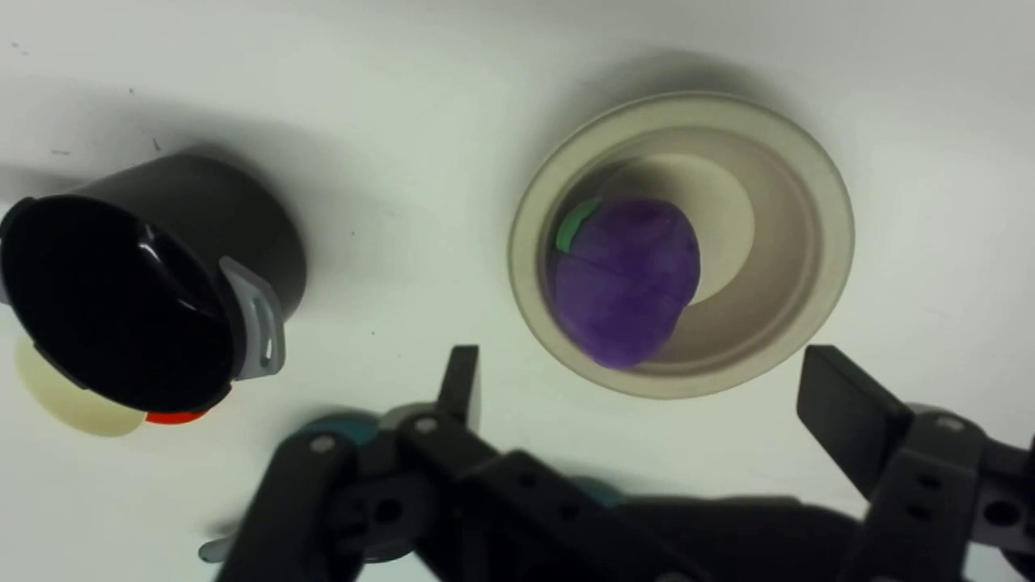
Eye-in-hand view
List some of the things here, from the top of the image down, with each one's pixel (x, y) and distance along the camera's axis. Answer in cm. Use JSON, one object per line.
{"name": "beige bowl", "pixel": [769, 210], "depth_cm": 29.0}
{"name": "purple toy eggplant", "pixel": [627, 270], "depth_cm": 25.5}
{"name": "black pot", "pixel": [158, 285], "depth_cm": 34.8}
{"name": "pale yellow object", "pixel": [85, 411], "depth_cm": 37.5}

